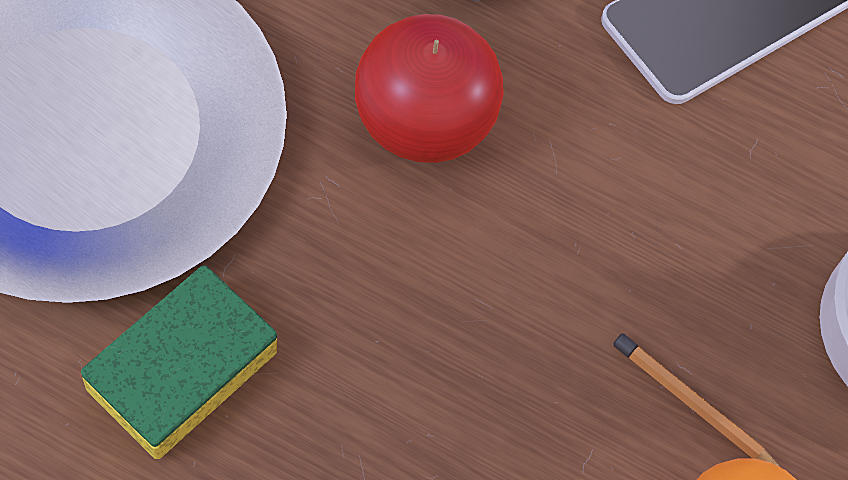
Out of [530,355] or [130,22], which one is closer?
[530,355]

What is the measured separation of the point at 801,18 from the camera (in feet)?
3.240

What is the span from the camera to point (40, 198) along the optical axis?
89.9 cm

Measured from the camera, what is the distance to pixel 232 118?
0.923 metres

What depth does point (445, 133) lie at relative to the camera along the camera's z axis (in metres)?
0.879

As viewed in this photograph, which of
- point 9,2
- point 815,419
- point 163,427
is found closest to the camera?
point 163,427

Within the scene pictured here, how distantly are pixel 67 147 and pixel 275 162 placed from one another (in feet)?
0.388

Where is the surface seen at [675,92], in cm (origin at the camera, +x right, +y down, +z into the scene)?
(14.8, -8.7, 95.7)

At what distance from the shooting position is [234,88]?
93.0 centimetres

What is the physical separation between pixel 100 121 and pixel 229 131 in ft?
0.242

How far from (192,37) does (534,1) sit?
0.207m

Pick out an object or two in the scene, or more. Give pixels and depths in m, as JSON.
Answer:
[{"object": "pencil", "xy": [691, 399], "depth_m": 0.873}]

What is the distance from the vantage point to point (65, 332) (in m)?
0.870

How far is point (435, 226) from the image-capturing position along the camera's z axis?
91.5cm

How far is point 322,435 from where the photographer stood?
857 mm

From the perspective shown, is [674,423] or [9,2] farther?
[9,2]

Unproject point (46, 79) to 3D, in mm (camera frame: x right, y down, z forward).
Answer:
(-216, -92, 931)

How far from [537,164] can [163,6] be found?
236 millimetres
